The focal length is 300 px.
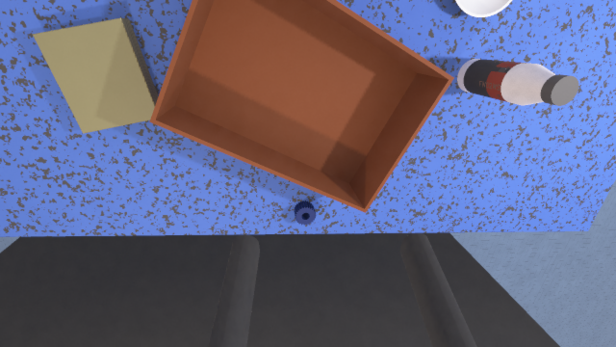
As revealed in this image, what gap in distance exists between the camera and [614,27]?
44.4 centimetres

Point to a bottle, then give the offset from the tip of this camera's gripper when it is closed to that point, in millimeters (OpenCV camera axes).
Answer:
(516,82), offset (224, -138, 191)

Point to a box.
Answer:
(100, 73)

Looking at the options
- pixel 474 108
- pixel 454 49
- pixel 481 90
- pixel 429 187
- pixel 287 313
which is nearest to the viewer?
pixel 481 90

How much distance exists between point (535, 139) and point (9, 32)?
0.748 metres

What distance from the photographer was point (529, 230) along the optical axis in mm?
584

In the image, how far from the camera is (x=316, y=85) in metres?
0.415

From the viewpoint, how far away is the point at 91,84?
1.174ft

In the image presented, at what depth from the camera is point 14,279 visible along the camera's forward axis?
28.12 inches

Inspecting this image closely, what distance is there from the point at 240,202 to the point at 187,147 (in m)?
0.115

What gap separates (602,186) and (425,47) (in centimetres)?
45.9

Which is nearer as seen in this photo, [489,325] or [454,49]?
[454,49]

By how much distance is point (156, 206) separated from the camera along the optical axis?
1.503 ft

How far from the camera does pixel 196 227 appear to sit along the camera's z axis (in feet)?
1.581

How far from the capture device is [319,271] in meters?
0.827

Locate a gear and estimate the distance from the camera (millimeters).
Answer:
(304,216), 488 millimeters

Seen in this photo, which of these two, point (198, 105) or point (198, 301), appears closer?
point (198, 105)

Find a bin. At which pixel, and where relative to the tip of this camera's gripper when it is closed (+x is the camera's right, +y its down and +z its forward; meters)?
[299, 93], offset (-0.022, -0.146, 0.267)

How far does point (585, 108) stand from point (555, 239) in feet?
5.452

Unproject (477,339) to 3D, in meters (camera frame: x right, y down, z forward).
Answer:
(0.376, 0.368, 0.667)

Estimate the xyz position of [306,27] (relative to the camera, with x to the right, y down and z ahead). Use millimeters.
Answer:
(-2, -186, 385)
